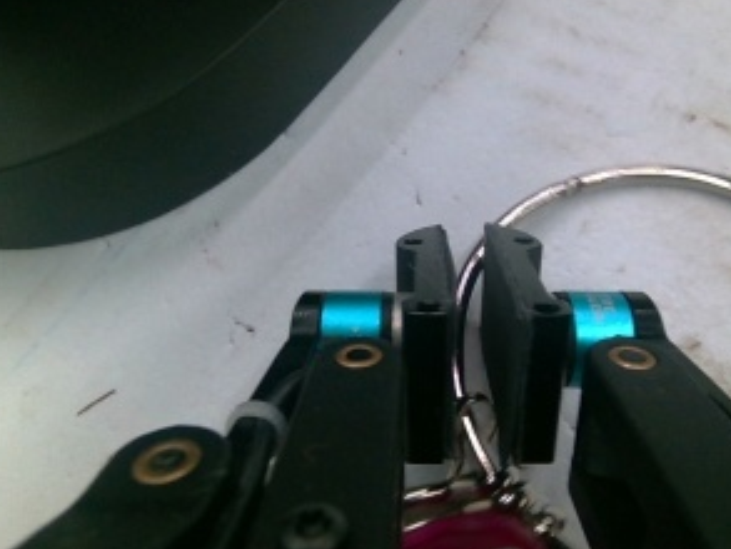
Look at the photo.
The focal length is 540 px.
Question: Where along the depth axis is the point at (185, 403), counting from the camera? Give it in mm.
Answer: 113

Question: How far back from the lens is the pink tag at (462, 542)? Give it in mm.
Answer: 79

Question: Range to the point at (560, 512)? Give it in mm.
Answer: 87

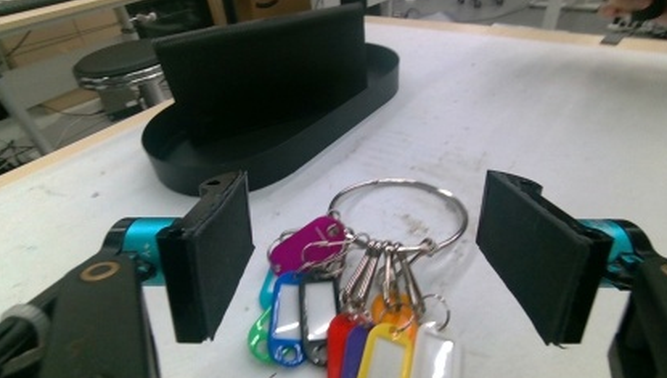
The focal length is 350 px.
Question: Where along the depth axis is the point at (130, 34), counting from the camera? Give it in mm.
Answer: 1625

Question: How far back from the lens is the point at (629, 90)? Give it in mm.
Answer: 342

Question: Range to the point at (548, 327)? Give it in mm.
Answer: 77

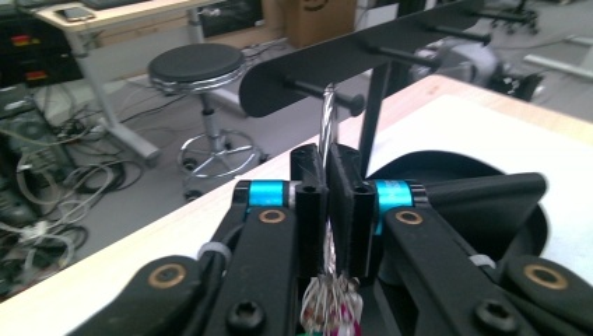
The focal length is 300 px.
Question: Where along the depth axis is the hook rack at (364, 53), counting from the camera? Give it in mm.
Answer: 172

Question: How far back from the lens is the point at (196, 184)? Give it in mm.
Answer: 1264

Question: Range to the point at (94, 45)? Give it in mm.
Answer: 1409

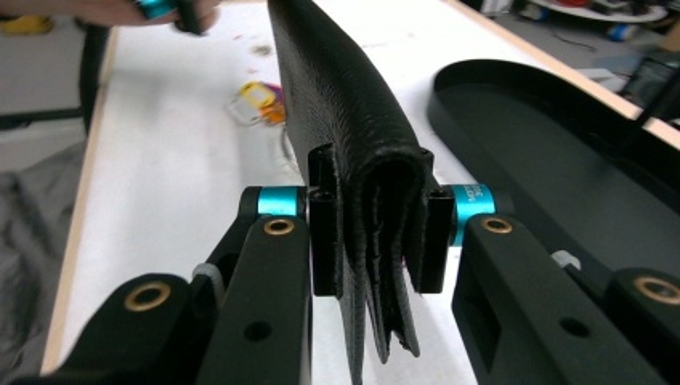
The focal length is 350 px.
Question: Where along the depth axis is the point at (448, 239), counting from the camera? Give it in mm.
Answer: 83

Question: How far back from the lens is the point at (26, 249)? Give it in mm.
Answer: 308

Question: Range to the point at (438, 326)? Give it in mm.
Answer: 195

